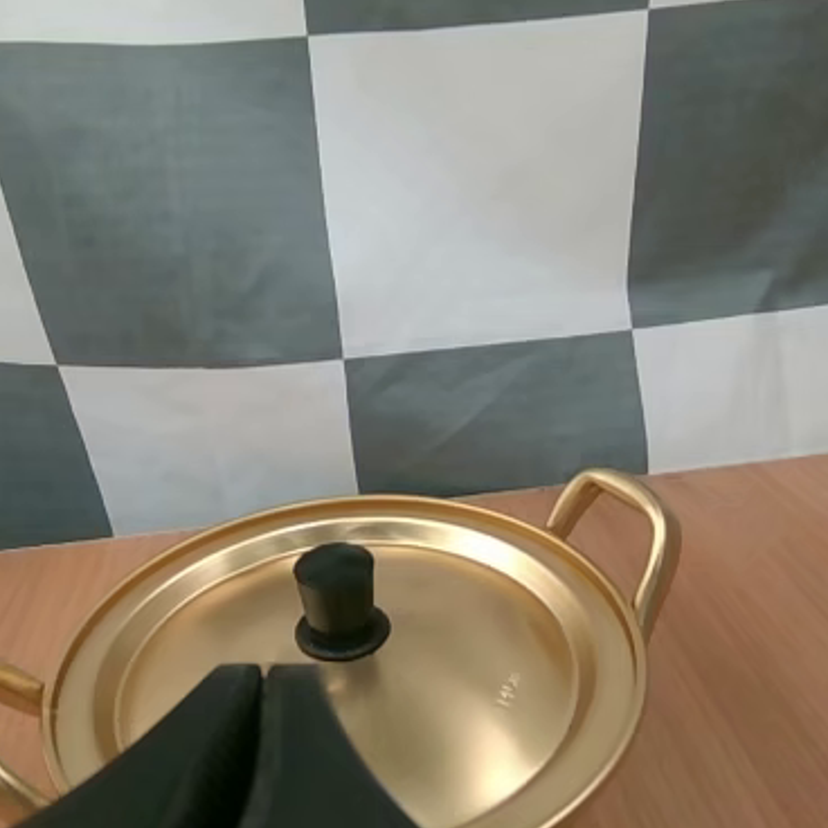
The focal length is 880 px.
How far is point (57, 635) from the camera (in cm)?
39.2
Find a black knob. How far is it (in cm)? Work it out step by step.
Position in the image: (340, 601)
Opposite edges: (340, 543), (344, 659)
Size in pixels = √((344 - 340)² + (659 - 543)²) = 116 px
Physical size ≈ 3.2 cm
Depth = focal length · physical size / size in pixels = 880 · 3.2 / 116 = 24.3 cm
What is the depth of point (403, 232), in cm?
44.1
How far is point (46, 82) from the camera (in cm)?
40.5
